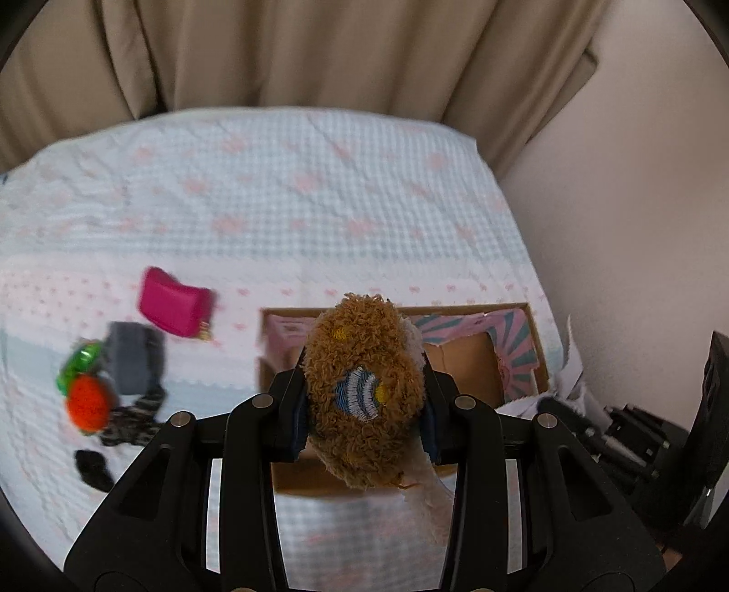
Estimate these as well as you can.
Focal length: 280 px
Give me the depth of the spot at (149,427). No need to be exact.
roughly 23 cm
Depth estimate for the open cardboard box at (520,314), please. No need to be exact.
roughly 31 cm
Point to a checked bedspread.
(319,205)
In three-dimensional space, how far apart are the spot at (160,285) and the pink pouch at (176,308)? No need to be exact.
roughly 4 cm
